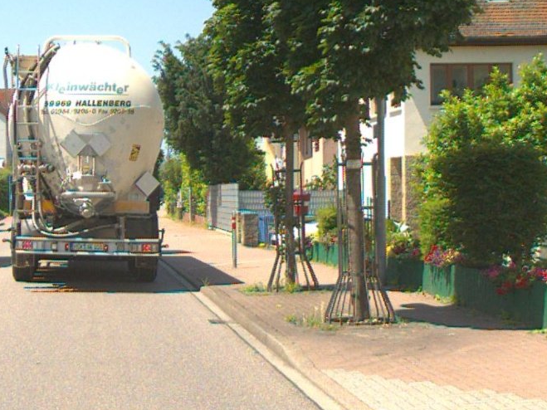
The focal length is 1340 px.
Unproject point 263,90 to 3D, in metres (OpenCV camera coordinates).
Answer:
(-0.15, -1.53, 18.90)

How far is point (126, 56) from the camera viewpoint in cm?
2083

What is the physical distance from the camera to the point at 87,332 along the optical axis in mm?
14715

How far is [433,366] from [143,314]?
20.4 feet

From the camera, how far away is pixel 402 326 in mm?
14052

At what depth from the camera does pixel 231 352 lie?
13.0 m

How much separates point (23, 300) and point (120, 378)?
8.33 m

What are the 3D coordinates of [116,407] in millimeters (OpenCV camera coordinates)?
(-1113, 1374, 9480)

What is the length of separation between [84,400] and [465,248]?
7.61 meters

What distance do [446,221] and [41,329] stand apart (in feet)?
19.4

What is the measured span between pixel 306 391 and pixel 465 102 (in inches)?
1206

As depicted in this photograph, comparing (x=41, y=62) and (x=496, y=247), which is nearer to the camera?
(x=496, y=247)

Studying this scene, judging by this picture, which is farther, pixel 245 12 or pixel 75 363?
pixel 245 12

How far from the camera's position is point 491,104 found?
38784 millimetres

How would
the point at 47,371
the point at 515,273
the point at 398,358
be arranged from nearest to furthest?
the point at 47,371 → the point at 398,358 → the point at 515,273

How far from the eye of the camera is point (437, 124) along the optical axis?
1541 inches

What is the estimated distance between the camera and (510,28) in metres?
43.5

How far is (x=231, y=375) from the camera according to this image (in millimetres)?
11383

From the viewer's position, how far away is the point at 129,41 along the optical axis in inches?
834

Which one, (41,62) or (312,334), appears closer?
(312,334)

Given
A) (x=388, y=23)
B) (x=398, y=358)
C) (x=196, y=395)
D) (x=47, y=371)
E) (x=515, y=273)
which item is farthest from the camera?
(x=515, y=273)

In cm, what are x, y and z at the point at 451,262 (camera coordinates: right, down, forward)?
(223, 69, 1730)

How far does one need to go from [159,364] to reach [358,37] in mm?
3922
